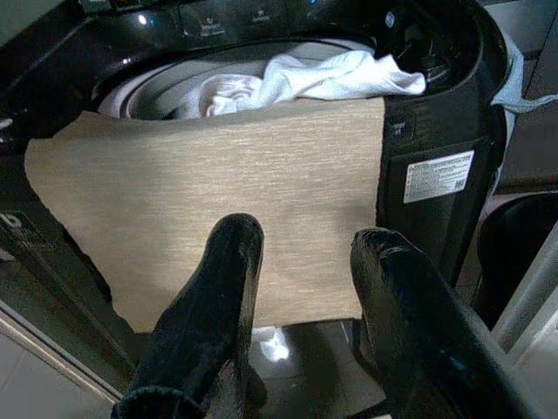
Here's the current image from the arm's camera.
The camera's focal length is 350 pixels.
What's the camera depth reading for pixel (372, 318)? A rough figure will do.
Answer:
about 85 millimeters
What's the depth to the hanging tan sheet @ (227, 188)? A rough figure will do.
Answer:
about 320 millimeters
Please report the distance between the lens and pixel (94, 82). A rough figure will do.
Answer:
about 576 millimeters
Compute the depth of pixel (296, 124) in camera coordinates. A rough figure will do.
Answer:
about 288 millimeters
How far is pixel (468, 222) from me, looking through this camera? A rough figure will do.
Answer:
about 367 millimeters
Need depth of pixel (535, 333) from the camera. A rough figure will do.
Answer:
about 369 millimeters
